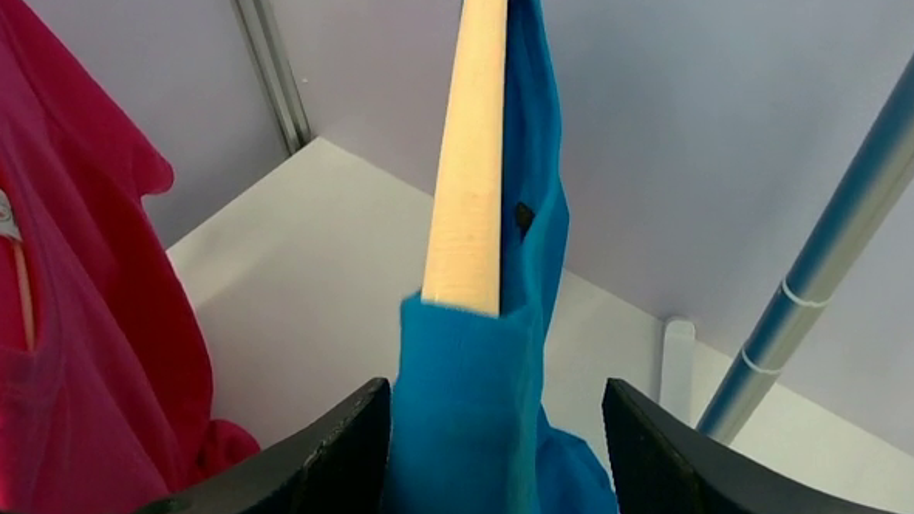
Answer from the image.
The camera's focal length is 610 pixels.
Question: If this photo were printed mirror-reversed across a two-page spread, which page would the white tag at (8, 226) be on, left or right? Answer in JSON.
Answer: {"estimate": "right"}

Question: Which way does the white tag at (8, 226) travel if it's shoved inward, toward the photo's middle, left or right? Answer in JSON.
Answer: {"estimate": "right"}

